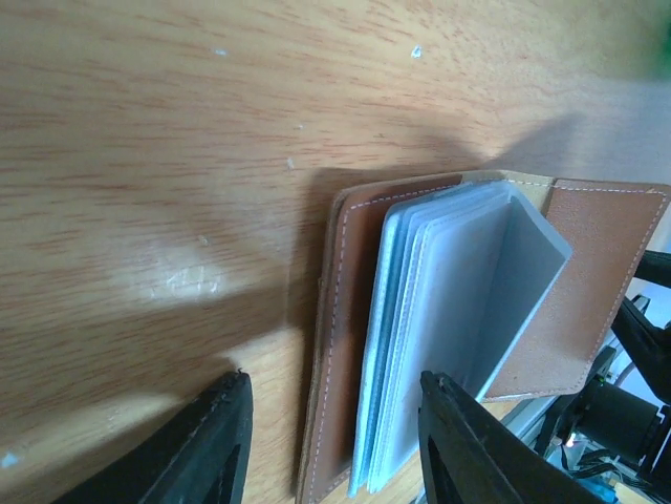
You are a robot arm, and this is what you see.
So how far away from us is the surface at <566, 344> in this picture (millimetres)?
172 millimetres
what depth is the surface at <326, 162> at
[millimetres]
91 millimetres
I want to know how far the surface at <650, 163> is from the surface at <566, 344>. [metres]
0.238 metres
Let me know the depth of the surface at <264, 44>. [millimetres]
72 millimetres
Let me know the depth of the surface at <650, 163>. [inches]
12.6 inches
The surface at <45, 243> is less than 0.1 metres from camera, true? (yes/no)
yes
